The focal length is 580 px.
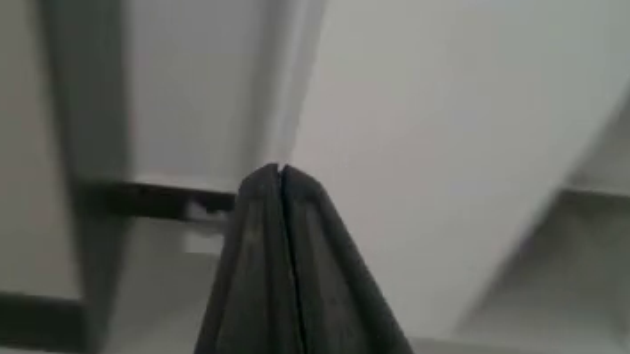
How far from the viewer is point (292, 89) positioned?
41.5 centimetres

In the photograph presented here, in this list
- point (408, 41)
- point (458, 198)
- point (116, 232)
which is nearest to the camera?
point (408, 41)

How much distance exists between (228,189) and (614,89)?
52.3cm

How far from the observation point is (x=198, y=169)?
0.795 metres

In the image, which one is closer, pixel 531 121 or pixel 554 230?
pixel 531 121

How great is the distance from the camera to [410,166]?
46.7 cm

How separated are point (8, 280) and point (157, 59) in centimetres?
29.8

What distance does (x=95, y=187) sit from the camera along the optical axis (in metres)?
0.560

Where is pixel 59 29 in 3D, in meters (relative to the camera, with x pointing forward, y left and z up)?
(0.401, 0.183, 0.106)

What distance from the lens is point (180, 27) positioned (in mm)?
640

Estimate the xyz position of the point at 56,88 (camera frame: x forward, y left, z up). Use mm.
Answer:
(408, 189, 66)

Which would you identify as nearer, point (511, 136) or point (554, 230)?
point (511, 136)

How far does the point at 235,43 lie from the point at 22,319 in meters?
0.415

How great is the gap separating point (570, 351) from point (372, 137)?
40.4 centimetres

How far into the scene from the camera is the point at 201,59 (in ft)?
2.206

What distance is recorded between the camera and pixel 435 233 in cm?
53.0

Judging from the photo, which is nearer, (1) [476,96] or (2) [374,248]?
(1) [476,96]

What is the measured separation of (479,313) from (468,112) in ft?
1.113

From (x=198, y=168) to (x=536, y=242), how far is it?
44.9 cm

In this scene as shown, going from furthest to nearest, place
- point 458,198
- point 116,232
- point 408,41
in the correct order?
point 116,232 → point 458,198 → point 408,41

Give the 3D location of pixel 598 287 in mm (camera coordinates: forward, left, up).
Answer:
(743, -337, -134)

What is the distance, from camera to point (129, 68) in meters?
0.672

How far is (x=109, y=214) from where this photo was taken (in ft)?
2.106
